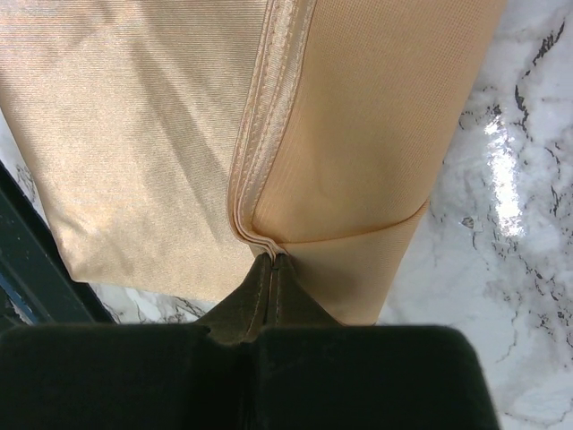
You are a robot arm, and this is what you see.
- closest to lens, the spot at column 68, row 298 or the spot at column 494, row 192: spot at column 494, row 192
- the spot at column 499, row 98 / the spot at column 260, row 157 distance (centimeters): 8
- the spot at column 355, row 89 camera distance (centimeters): 11
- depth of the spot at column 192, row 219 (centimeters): 15
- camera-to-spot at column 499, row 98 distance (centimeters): 10
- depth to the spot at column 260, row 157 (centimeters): 13
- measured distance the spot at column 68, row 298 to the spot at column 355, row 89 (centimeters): 23
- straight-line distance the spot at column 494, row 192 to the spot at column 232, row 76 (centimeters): 10
